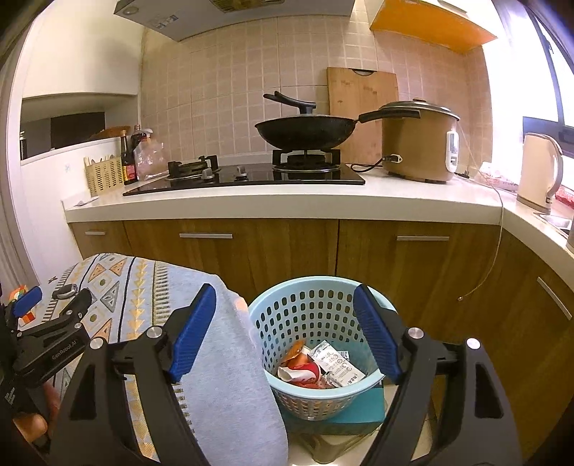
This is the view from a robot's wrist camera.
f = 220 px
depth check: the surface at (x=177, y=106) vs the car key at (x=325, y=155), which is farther No car key in view
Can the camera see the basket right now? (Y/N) Y
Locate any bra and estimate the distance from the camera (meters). Not in frame
